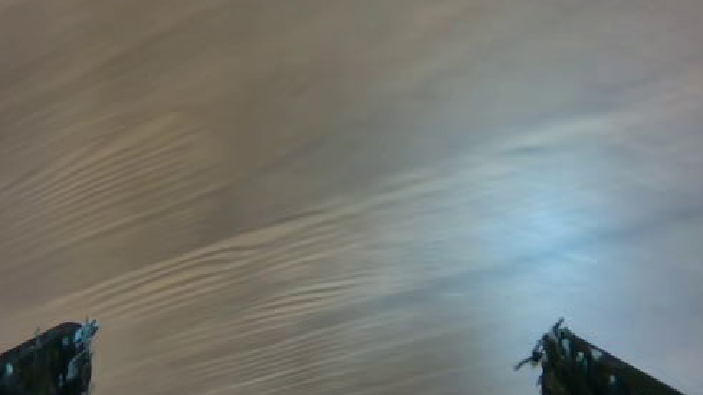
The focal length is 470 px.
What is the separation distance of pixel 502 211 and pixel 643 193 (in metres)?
0.079

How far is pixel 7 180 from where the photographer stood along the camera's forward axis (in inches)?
15.78

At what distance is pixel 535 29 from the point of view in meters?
0.325

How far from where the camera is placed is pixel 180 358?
317 mm

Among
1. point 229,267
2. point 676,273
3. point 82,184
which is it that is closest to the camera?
point 676,273

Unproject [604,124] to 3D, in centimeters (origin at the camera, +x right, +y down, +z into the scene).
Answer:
(15.6, -4.6, 29.7)

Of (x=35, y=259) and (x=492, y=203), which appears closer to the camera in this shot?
(x=492, y=203)

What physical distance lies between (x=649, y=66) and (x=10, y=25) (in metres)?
0.575

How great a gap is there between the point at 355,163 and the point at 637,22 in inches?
8.04

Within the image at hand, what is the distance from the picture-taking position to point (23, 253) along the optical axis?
1.226ft

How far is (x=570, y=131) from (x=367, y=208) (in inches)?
5.39

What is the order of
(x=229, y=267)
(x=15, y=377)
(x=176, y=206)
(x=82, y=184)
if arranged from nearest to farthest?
(x=15, y=377) → (x=229, y=267) → (x=176, y=206) → (x=82, y=184)

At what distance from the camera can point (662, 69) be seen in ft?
0.980

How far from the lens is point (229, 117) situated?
363 millimetres

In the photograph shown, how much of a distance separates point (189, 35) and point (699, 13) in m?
0.374

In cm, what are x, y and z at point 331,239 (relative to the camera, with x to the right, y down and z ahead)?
(-1.4, 2.8, 31.7)

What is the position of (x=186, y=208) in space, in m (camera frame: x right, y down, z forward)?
(-0.126, 0.009, 0.349)

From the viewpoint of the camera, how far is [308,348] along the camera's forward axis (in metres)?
0.300

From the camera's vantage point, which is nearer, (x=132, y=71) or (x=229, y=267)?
(x=229, y=267)

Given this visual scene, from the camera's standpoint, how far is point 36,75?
1.408ft

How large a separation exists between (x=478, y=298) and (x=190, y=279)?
197mm

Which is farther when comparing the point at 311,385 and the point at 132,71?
the point at 132,71

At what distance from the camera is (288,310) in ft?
1.015
